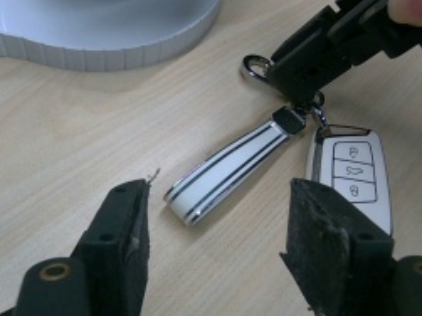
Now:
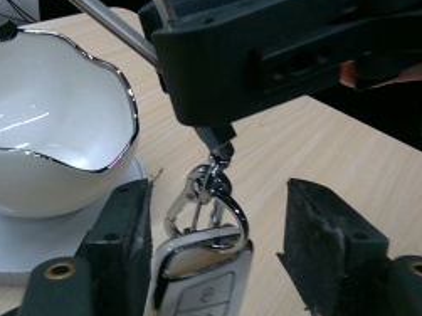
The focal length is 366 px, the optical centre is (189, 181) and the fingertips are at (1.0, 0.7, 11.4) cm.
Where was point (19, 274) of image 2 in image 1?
[74, 53]
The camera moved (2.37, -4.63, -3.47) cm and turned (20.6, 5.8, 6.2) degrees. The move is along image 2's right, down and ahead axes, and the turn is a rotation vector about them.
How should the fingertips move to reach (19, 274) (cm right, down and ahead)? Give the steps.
Match in image 1: (74, 53)
Lens distortion: small
Corrected for the turn = (74, 53) rotated by (-20.6, -5.8, -6.2) degrees = (33, 202)
Shift in y = 202 − 274 = -72 px
Pixels from centre = 202 − 181 = 21 px
Depth = (focal length × move down − pixels from centre × move ahead) / shift = (366 × (-4.63) − 21 × (-3.47)) / (-72) = (-1694.58 − (-72.87)) / (-72) = -1621.71 / (-72) = 22.5 cm
Right of the camera ≈ -10.6 cm
Down from the camera ≈ 5.8 cm
Offset = (right, down, depth) − fingertips = (-10.6, 5.8, 22.5) − (1.0, 0.7, 11.4) = (-11.6, 5.1, 11.1) cm
Would the fingertips close on that exact spot? no
